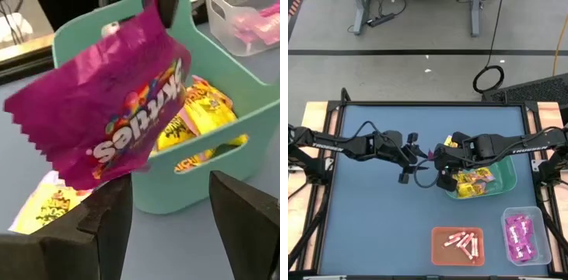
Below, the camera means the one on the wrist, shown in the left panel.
Prompt: Up or down in my own frame, to aim at the magenta candy packet located at (x=105, y=117)?
Response: up

Prompt: Looking at the image, is the magenta candy packet located at (x=105, y=117) situated on the gripper's left or right?
Response: left

